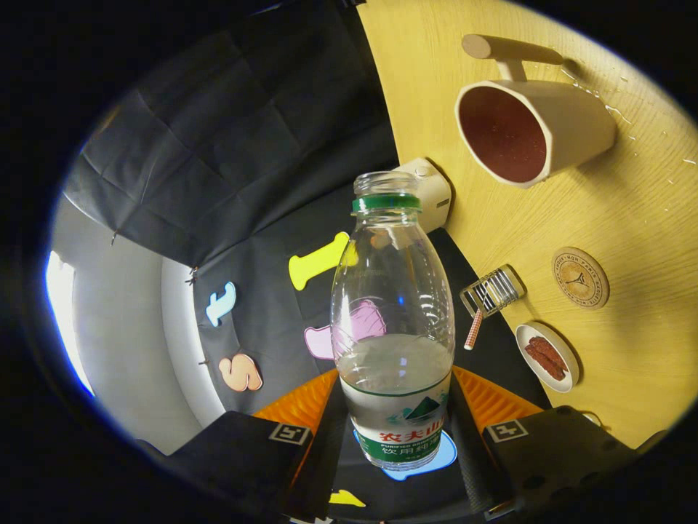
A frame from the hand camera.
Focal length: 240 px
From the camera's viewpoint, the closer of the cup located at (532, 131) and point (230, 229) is the cup located at (532, 131).
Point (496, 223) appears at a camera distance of 37.0cm.
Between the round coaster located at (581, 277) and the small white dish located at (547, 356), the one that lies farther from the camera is the small white dish.
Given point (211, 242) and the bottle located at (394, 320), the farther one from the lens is point (211, 242).
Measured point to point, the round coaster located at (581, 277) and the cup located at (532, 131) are 22.0cm apart.
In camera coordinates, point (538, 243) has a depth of 26.8cm.
